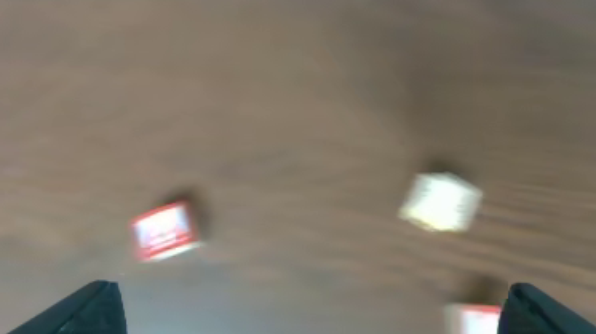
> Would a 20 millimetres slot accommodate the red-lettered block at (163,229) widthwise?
no
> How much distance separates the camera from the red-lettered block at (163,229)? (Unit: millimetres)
about 369 millimetres
